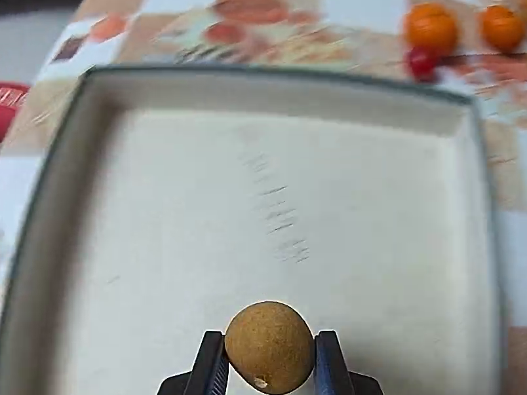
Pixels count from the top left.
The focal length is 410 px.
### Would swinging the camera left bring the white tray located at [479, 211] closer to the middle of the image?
No.

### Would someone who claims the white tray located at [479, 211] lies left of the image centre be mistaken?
Yes.

